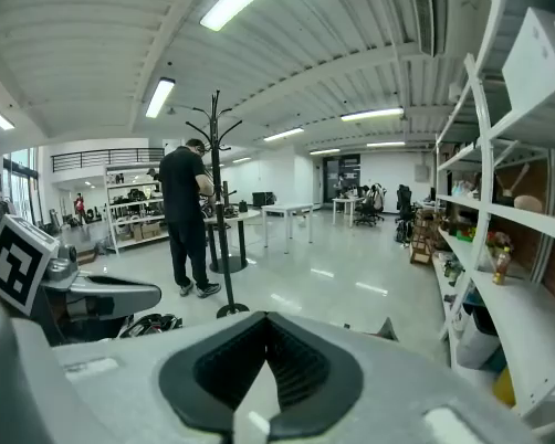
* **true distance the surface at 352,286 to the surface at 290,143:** 5.340m
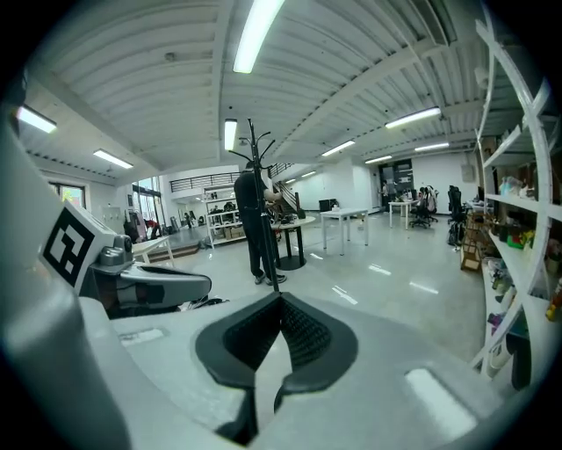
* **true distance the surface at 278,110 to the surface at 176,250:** 4.561m
